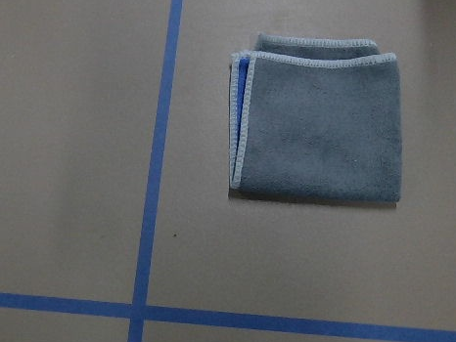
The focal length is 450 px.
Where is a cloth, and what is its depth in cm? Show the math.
Pixel: (320, 115)
Edge pixels: (230, 116), (400, 123)
Size in pixels = √((400 − 230)² + (123 − 116)²) = 170 px
Actual size ≈ 12.7 cm
Distance = focal length × actual size ÷ size in pixels = 450 × 12.7 ÷ 170 = 33.6 cm
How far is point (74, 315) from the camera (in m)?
0.32
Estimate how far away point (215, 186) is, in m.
0.35
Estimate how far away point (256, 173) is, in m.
0.33
